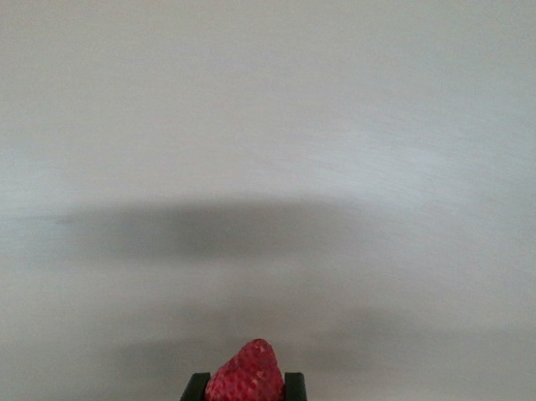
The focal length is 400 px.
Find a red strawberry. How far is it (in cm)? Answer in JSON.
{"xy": [244, 393], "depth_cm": 14.2}
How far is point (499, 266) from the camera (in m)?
0.198
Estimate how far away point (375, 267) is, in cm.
20.3
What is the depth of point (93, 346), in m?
0.221
